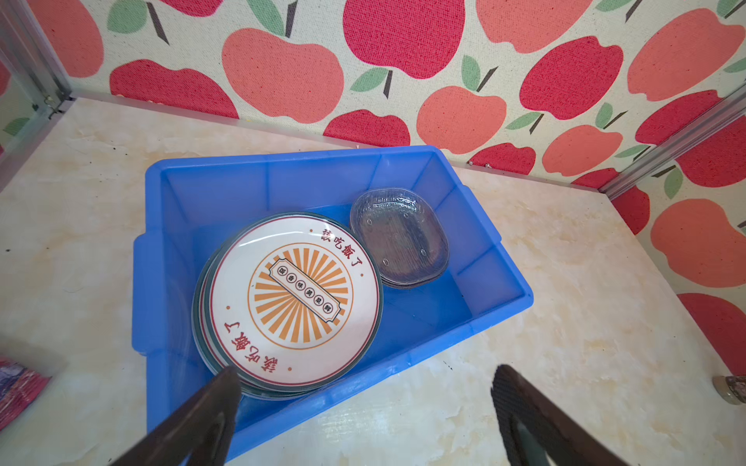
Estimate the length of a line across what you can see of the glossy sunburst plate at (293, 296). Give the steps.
True size ≈ 18.3 cm
Opposite edges: (221, 249), (361, 357)
Size in pixels = √((361 − 221)² + (357 − 249)²) = 177 px
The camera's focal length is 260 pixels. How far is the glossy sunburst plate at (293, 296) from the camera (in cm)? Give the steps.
Distance from the camera = focal length × true size / size in pixels = 260 × 18.3 / 177 = 26.9 cm
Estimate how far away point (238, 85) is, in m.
0.43
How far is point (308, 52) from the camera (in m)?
0.40
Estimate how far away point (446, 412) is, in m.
0.30
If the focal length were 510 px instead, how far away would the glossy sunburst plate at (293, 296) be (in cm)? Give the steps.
Distance from the camera = focal length × true size / size in pixels = 510 × 18.3 / 177 = 52.7 cm
